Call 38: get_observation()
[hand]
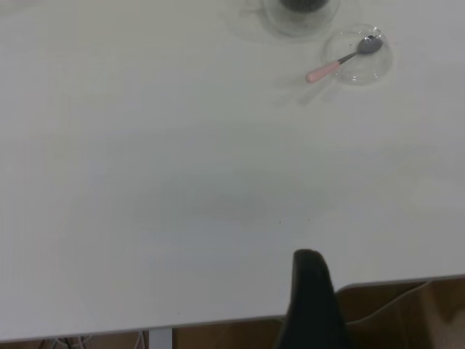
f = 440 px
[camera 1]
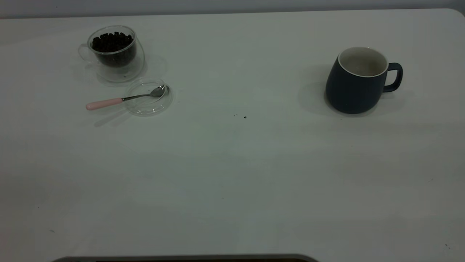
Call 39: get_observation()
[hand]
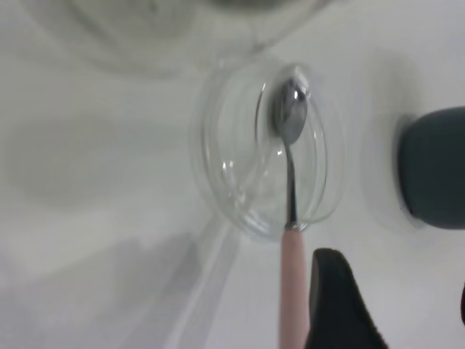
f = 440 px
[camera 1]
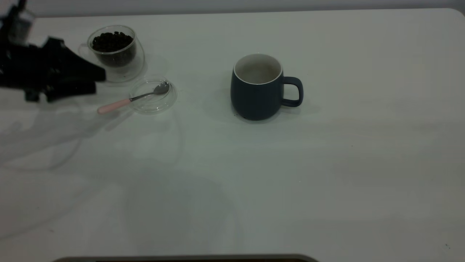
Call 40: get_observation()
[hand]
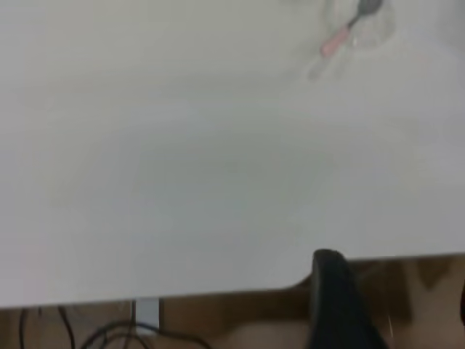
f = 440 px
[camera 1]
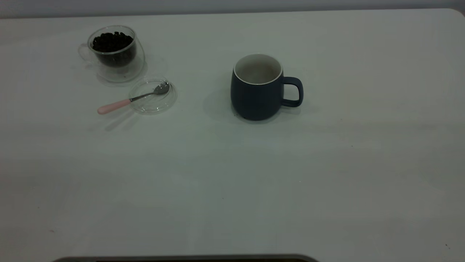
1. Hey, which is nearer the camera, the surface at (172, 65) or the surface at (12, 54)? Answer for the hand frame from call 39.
surface at (12, 54)
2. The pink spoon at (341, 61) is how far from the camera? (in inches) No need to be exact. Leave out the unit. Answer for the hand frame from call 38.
23
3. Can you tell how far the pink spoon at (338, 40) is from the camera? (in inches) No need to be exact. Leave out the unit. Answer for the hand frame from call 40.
21
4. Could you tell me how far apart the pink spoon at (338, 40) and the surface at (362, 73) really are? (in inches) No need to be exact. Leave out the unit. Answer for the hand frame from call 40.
2
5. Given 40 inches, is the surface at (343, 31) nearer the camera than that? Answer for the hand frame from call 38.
Yes.
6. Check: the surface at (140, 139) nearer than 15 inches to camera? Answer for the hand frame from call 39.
Yes.
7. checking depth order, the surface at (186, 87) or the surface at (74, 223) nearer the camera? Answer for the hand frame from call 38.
surface at (74, 223)
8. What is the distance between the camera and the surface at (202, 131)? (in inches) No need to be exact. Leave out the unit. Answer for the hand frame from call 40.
20
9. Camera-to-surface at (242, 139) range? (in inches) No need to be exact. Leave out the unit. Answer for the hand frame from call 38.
21
